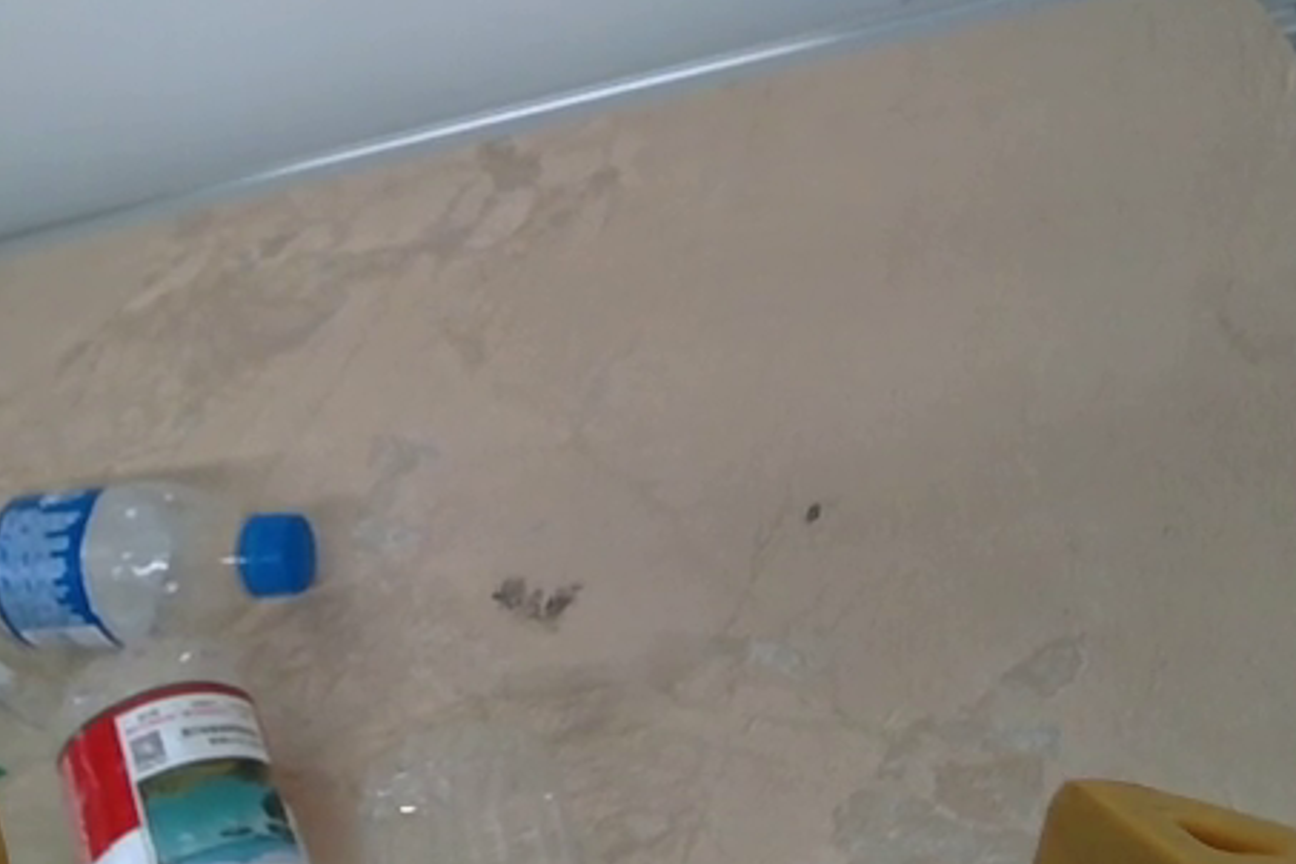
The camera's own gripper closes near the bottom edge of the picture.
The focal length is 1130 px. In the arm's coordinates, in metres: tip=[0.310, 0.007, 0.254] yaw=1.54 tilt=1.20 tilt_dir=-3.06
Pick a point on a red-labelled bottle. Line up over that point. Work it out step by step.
Red-labelled bottle: pixel (187, 819)
Where the gripper would land: below the image
Offset right in the image ≈ -0.146 m
Offset up in the image ≈ 0.086 m
Image right, in the arm's axes = (cos(yaw), sin(yaw)) = (cos(1.54), sin(1.54)) = (0.031, 1.000)
Image up, in the arm's axes = (-sin(yaw), cos(yaw)) = (-1.000, 0.031)
Move = offset right * image right + offset up * image up = -0.146 * (0.031, 1.000) + 0.086 * (-1.000, 0.031) = (-0.091, -0.143) m
New position = tip + move = (0.310, 0.007) + (-0.091, -0.143) = (0.219, -0.136) m
Distance to move = sqrt((-0.091)^2 + (-0.143)^2) = 0.169 m
Lined up before the move (within 0.02 m)? 0.169 >= 0.02, so no
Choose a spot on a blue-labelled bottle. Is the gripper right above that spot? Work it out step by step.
Blue-labelled bottle: pixel (101, 562)
Where the gripper would land: below the image
Offset right in the image ≈ -0.208 m
Offset up in the image ≈ 0.190 m
Image right, in the arm's axes = (cos(yaw), sin(yaw)) = (cos(1.54), sin(1.54)) = (0.031, 1.000)
Image up, in the arm's axes = (-sin(yaw), cos(yaw)) = (-1.000, 0.031)
Move = offset right * image right + offset up * image up = -0.208 * (0.031, 1.000) + 0.190 * (-1.000, 0.031) = (-0.196, -0.202) m
New position = tip + move = (0.310, 0.007) + (-0.196, -0.202) = (0.114, -0.195) m
Distance to move = sqrt((-0.196)^2 + (-0.202)^2) = 0.281 m
Lined up (within 0.02 m)? 0.281 >= 0.02, so no
